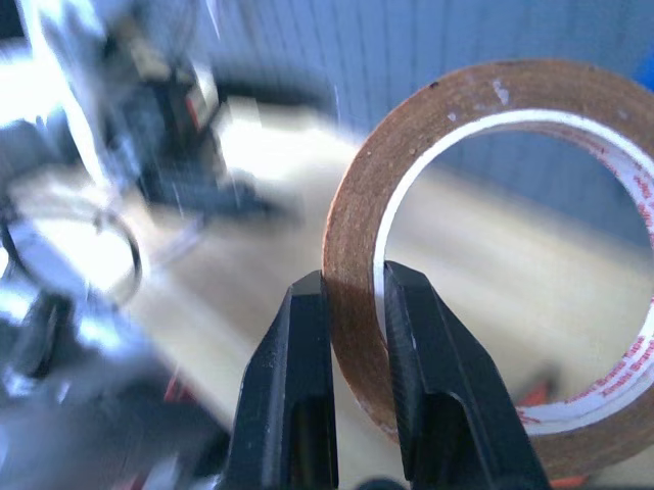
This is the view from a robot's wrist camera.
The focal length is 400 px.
Operator: Does the spot at pixel (269, 348) lie farther from the camera than the spot at pixel (441, 145)?
1: No
2: Yes
Robot: 1
Operator: What's the depth of the spot at pixel (336, 255) in this frame?
1: 10 centimeters
2: 6 centimeters
Robot: 1
Operator: Need the closer of the spot at pixel (470, 291) and the spot at pixel (590, 140) to the camera.
1: the spot at pixel (590, 140)
2: the spot at pixel (470, 291)
Robot: 1
Operator: From where the camera stands, is the spot at pixel (468, 260) or the spot at pixel (332, 238) closer?
1: the spot at pixel (332, 238)
2: the spot at pixel (468, 260)
Robot: 1
Operator: Distance of the spot at pixel (441, 145) relative to the spot at pixel (336, 255)?
1: 2 centimeters
2: 7 centimeters
3: 4 centimeters
Robot: 3
